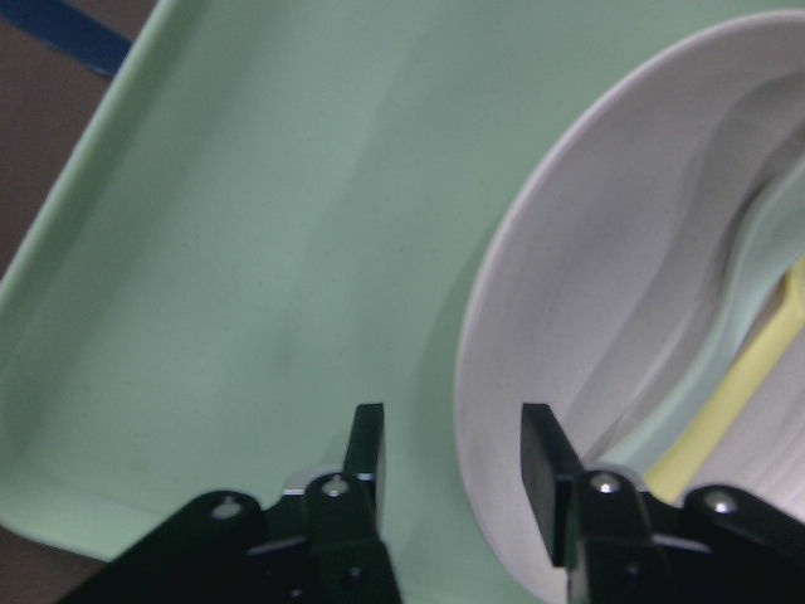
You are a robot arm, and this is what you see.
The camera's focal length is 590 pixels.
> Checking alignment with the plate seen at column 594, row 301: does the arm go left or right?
The plate seen at column 594, row 301? right.
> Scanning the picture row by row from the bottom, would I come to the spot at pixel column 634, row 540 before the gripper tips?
Yes.
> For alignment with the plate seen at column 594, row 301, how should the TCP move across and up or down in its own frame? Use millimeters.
The gripper should go 44 mm right and 33 mm up.
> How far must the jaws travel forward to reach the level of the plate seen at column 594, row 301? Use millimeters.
Approx. 32 mm.
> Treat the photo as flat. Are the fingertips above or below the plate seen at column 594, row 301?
The fingertips appear below the plate seen at column 594, row 301 in the photo.
